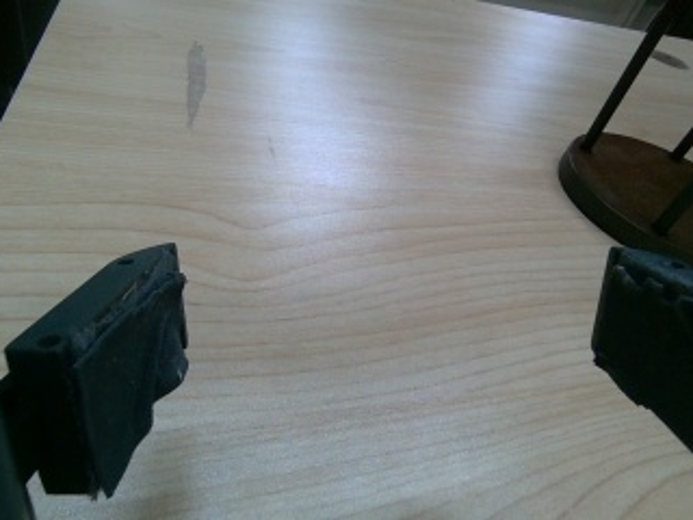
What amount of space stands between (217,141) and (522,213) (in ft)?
0.470

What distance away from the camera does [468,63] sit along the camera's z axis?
0.348 m

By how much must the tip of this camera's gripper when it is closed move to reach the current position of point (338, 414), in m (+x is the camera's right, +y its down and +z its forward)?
(-0.011, 0.036, 0.016)

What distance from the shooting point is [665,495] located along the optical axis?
134 mm

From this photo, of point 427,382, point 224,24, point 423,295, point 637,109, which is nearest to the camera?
point 427,382

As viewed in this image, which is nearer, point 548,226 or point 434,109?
point 548,226

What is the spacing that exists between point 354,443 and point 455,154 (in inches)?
6.62

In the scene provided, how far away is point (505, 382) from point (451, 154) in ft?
0.436

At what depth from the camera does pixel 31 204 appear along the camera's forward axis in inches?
6.16

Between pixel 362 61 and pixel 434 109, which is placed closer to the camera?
pixel 434 109

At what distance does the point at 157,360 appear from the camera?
81 millimetres

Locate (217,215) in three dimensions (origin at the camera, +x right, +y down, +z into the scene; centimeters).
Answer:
(-4.8, -1.6, 17.3)

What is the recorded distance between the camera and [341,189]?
0.659 ft

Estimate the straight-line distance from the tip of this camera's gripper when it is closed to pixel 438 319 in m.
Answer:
0.055

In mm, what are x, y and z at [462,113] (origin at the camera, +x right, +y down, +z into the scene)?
(70, -88, 282)

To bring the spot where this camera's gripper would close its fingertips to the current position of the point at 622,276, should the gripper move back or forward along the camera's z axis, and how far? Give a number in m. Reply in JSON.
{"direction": "back", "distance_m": 0.025}

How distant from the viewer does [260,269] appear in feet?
0.522

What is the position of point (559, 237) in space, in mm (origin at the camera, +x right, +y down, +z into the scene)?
(97, -10, 213)

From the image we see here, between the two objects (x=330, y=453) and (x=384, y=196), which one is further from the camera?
(x=384, y=196)

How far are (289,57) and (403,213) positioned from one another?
0.148 meters

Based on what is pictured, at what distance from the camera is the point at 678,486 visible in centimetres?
13.7

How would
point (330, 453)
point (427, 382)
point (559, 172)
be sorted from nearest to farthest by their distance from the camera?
point (330, 453) → point (427, 382) → point (559, 172)

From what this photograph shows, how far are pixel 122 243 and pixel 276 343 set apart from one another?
0.207 ft

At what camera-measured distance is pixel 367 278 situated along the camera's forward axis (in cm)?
16.8

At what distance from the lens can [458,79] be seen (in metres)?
0.320

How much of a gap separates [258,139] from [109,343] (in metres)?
0.162

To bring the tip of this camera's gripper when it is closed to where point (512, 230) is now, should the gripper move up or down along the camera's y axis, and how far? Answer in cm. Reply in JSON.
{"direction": "up", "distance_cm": 1.9}
